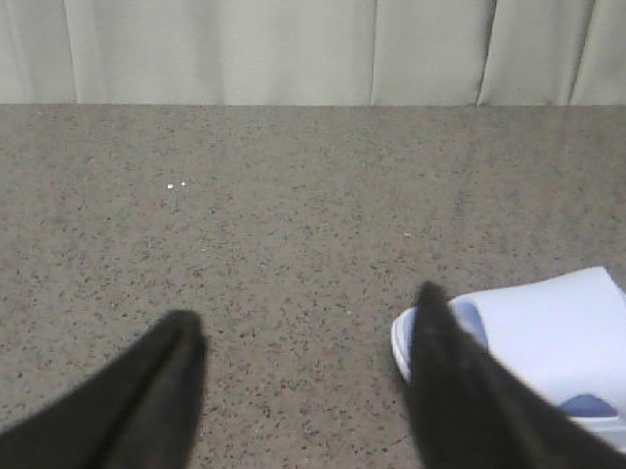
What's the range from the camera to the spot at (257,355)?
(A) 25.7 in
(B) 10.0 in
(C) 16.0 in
C
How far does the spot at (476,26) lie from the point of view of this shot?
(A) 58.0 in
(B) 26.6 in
B
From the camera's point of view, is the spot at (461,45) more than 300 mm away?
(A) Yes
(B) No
A
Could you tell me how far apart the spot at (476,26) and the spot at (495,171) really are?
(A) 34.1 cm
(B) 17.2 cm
B
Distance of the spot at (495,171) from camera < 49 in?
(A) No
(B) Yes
B
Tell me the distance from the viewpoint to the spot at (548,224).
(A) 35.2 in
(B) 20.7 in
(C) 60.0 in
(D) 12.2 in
B
